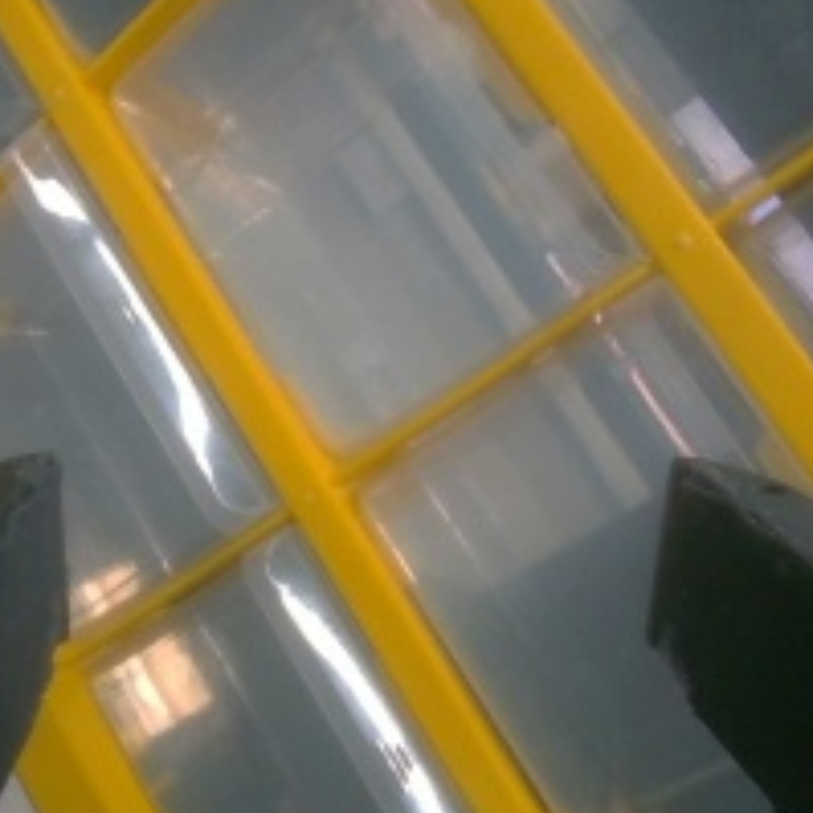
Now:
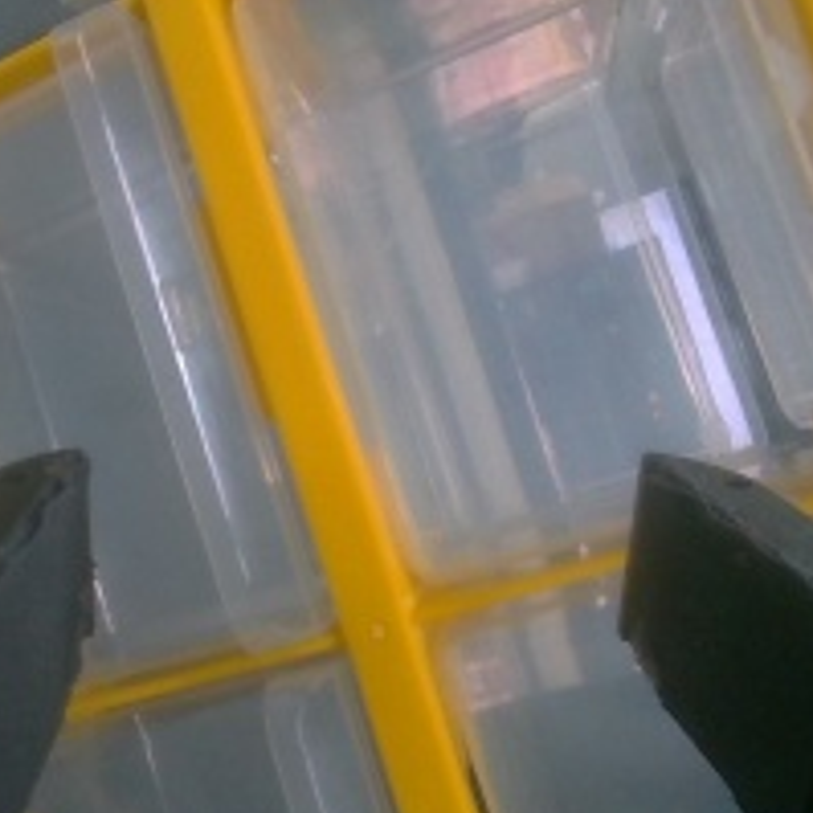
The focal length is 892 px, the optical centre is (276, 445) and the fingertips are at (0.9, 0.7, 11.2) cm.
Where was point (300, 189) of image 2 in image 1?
[191, 209]
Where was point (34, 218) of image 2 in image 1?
[42, 288]
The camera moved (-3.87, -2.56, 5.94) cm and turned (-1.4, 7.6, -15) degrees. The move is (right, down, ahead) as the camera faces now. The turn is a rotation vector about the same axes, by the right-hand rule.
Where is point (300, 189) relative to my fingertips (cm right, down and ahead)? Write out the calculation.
In image 1: (191, 209)
Lens distortion: small
With the camera's turn undone = (191, 209) rotated by (1.4, -7.6, 15) degrees = (139, 152)
Shift in x = 139 - 300 = -161 px
Pixels from centre = 139 - 276 = -137 px
Depth = (focal length * move right - pixels from centre * move ahead) / shift = (892 * (-3.87) - (-137) * 5.94) / (-161) = (-3452.04 - (-813.78)) / (-161) = -2638.26 / (-161) = 16.4 cm
Right of the camera = (x - centre x) * depth / focal length = (300 - 276) * 16.4 / 892 = 0.4 cm
Down from the camera = (y - centre y) * depth / focal length = (189 - 445) * 16.4 / 892 = -4.7 cm
Offset = (right, down, depth) - fingertips = (0.4, -4.7, 16.4) - (0.9, 0.7, 11.2) = (-0.5, -5.4, 5.2) cm
Between the fingers? no
